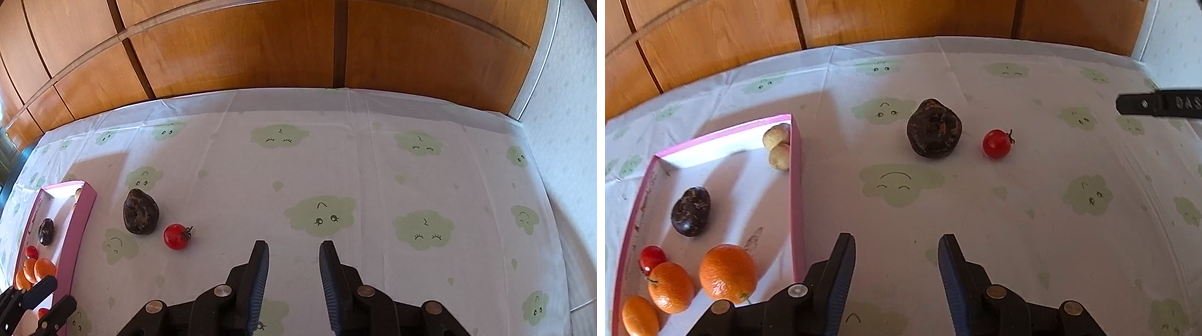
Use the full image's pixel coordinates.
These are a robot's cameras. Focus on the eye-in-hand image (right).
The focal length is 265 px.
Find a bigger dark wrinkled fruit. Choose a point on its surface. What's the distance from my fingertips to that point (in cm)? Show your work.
Where the fingertips would meet: pixel (894, 239), depth ≈ 13.1 cm
Bigger dark wrinkled fruit: pixel (934, 128), depth ≈ 22.0 cm
Forward = object depth − fingertip depth = 22.0 − 13.1 = 8.9 cm
Right of the fingertips ≈ 3.3 cm
Down from the fingertips ≈ -6.9 cm
Straight-line distance = √(forward² + right² + down²) = √(8.9² + 3.3² + (-6.9)²) = 11.7 cm
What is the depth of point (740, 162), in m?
0.230
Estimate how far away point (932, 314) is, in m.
0.147
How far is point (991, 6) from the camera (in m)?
0.373
